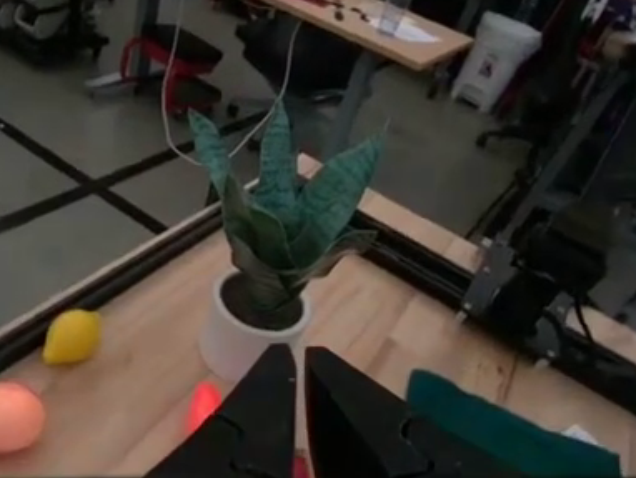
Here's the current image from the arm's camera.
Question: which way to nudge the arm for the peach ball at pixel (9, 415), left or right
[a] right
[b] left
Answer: [b] left

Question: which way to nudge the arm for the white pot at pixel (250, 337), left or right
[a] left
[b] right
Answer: [a] left

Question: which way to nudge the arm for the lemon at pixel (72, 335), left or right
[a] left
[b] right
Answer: [a] left

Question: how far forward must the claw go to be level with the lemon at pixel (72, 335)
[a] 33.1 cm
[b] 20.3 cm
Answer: [a] 33.1 cm

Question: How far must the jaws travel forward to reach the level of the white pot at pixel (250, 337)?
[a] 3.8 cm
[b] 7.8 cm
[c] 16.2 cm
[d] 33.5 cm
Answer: [d] 33.5 cm

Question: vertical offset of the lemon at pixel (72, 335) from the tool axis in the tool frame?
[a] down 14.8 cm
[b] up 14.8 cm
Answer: [a] down 14.8 cm

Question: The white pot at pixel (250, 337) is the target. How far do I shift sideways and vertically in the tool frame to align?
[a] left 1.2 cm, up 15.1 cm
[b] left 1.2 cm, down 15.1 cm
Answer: [b] left 1.2 cm, down 15.1 cm

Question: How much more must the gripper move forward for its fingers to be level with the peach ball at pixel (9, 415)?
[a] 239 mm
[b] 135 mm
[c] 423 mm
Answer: [a] 239 mm

